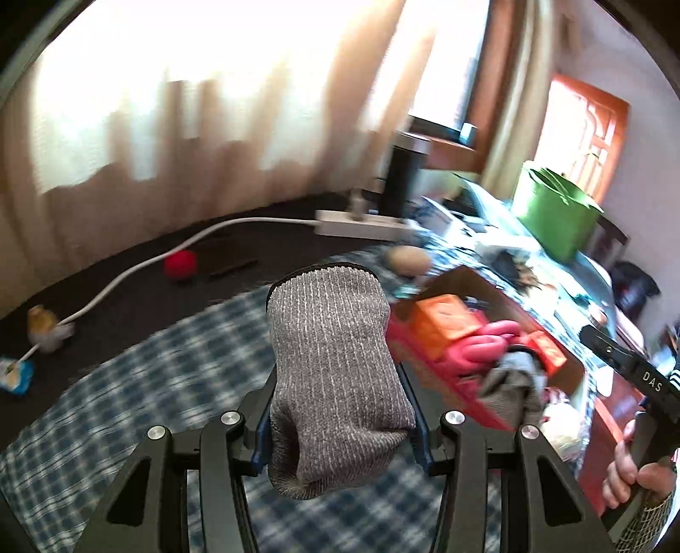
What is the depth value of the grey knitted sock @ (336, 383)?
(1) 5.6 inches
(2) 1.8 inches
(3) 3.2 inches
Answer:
3
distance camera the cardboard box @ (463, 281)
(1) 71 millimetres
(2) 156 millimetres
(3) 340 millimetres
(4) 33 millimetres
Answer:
3
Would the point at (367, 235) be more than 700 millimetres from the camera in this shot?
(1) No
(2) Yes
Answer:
1
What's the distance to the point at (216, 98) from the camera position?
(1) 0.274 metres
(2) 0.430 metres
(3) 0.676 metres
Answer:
1
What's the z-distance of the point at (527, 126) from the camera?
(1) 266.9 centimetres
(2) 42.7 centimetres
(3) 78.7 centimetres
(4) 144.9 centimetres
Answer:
3
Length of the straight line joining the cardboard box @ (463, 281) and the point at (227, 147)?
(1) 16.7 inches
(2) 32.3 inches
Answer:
1
